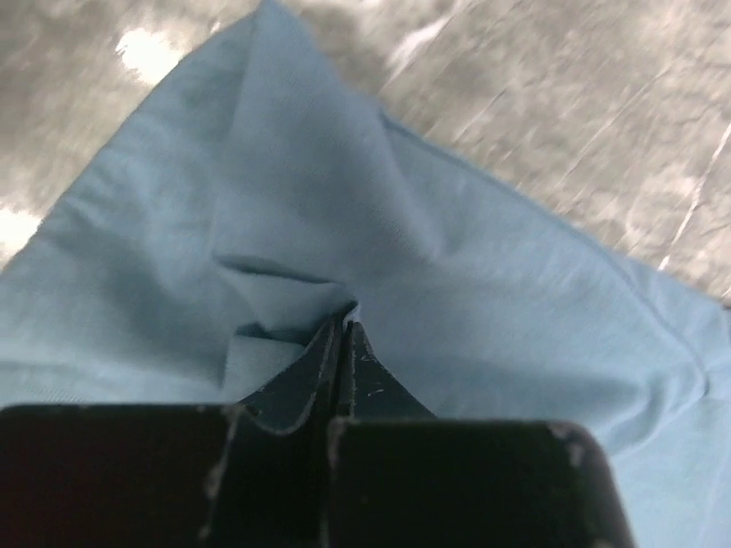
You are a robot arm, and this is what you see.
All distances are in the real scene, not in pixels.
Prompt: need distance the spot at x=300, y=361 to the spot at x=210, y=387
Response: About 5.7 centimetres, straight-line.

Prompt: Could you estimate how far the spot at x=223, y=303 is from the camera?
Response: The depth is 14.1 centimetres.

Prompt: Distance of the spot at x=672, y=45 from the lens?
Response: It's 15.3 centimetres away.

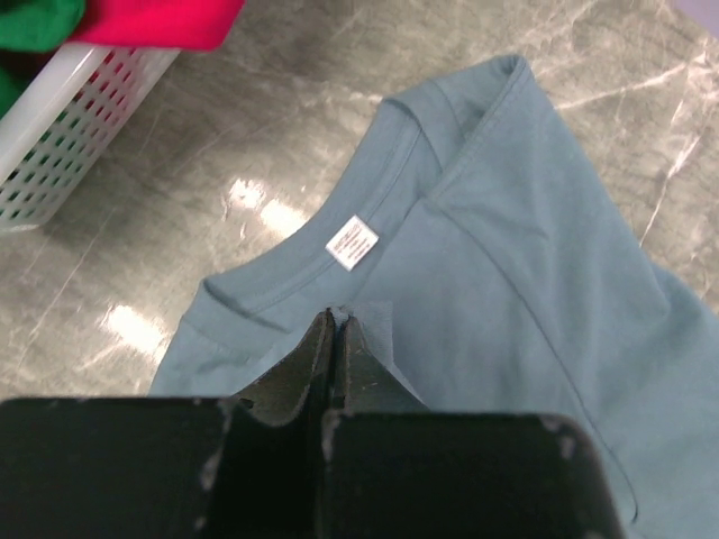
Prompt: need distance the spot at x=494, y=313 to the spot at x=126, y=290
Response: About 21.9 centimetres, straight-line.

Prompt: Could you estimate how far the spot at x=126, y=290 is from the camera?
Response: The depth is 25.6 centimetres.

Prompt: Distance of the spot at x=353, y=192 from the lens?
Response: It's 26.3 centimetres away.

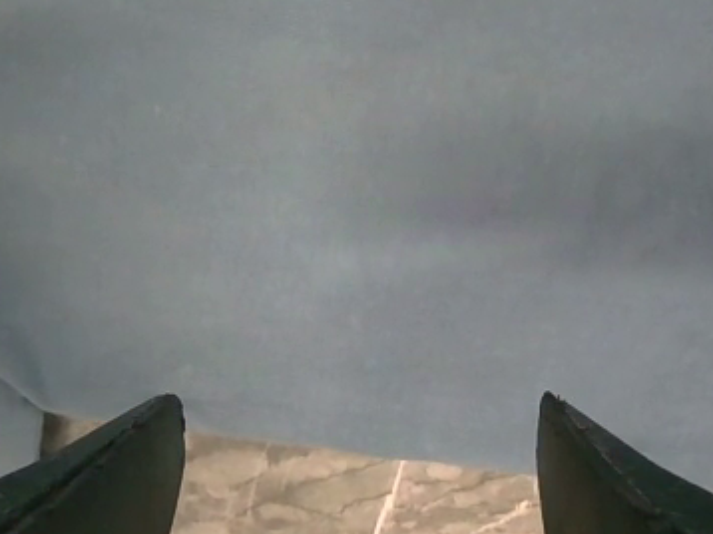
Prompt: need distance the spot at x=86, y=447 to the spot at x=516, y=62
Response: About 12.5 centimetres, straight-line.

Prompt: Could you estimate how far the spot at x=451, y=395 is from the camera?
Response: The depth is 21.6 centimetres.

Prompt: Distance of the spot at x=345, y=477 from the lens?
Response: It's 23.5 centimetres away.

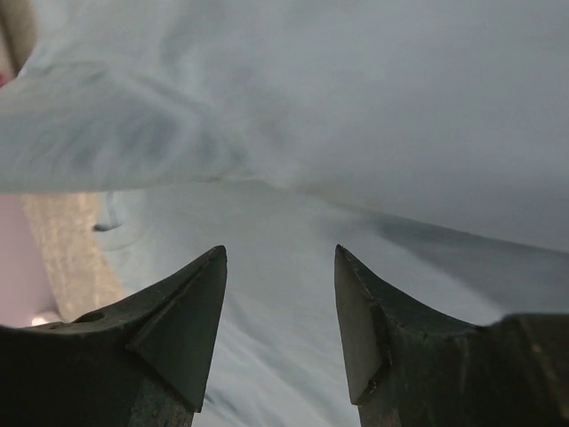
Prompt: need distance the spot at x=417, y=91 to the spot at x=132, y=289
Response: About 34.1 centimetres, straight-line.

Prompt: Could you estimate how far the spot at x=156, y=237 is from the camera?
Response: The depth is 29.9 centimetres.

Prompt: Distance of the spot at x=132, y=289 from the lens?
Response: It's 36.6 centimetres away.

